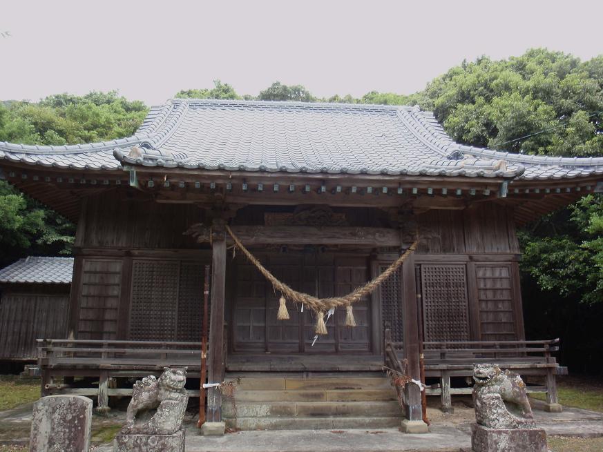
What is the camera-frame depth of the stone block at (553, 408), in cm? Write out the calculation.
Edges: (544, 407), (562, 407)
Real size across the line of sight ≈ 33.9 cm
Apparent size = 562 − 544 = 18 px
Focal length ≈ 430 px
Distance from the camera = focal length × real size / apparent size = 430 × 33.9 / 18 = 809.8 cm
